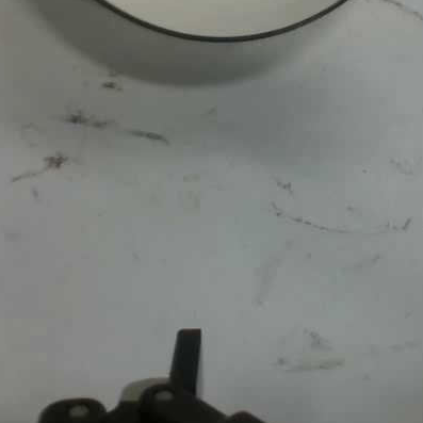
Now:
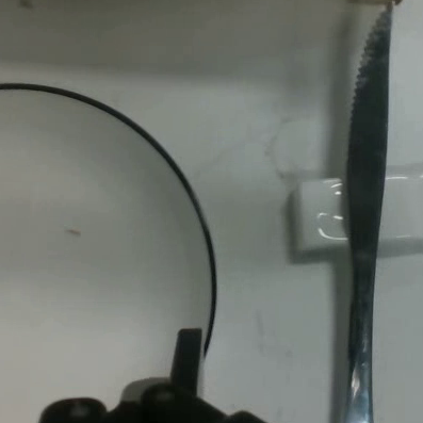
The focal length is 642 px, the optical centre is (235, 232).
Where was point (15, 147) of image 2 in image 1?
out of view
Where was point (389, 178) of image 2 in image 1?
out of view
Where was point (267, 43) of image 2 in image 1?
out of view
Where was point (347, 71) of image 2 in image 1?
out of view
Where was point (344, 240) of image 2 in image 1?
out of view
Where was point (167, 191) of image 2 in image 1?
out of view
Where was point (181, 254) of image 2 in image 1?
out of view
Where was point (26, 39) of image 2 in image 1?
out of view
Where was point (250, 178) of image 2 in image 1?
out of view
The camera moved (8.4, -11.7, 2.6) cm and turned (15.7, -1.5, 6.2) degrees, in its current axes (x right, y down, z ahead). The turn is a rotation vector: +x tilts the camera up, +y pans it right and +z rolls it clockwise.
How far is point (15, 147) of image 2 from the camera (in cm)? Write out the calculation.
Match in image 1: out of view, so can't triangulate
Estimated depth ≈ 30.1 cm
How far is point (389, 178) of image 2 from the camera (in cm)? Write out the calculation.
Match in image 1: out of view, so can't triangulate
Estimated depth ≈ 29.0 cm
